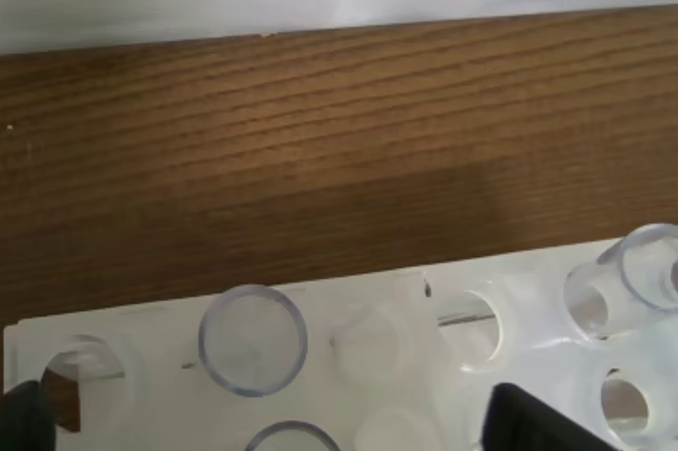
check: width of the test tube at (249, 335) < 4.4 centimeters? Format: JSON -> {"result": true}
